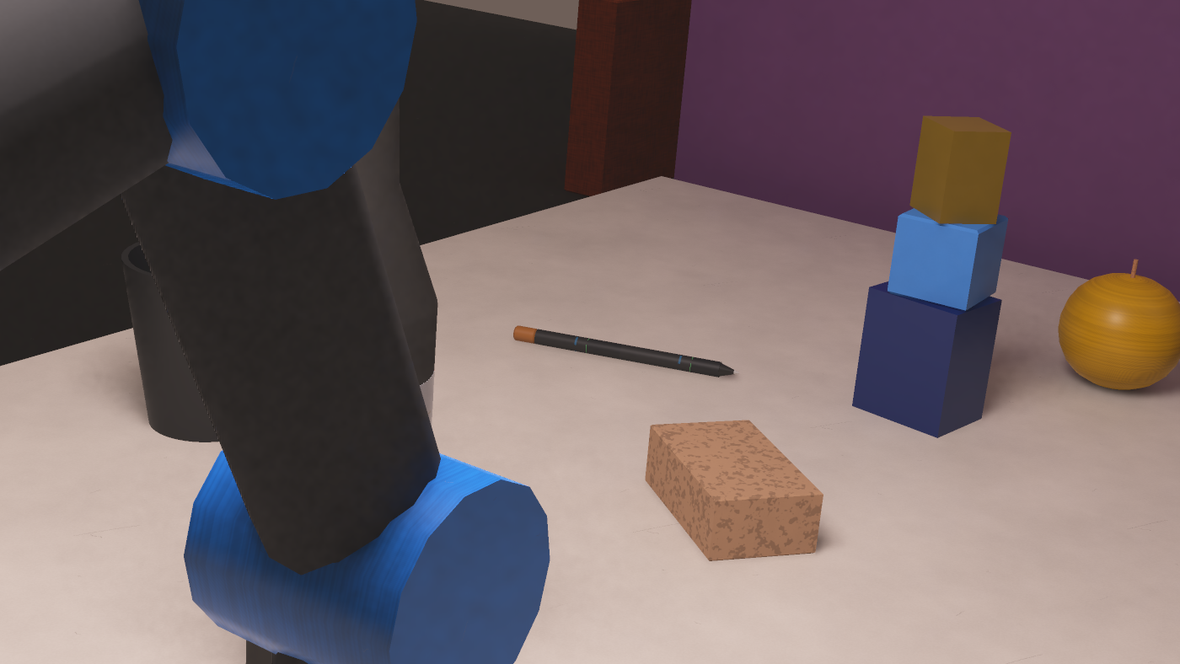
Prompt: Find the depth of point (1051, 323). Reply in plain English.
Response: Looks like 1024mm.

Prompt: Tell me how far into the scene the block at (960, 169) sits, measured from the camera. Reply in plain English.
Response: The block at (960, 169) sits about 800mm away.

Prompt: Give the depth of the pen at (622, 351) relative to the camera. Reply in plain English.
Response: Close to 897mm.

Prompt: Is point (385, 634) further away from the camera than point (93, 57)?
Response: yes

Prompt: Give me the depth of point (435, 543). Reply in plain English.
Response: Approximately 368mm.

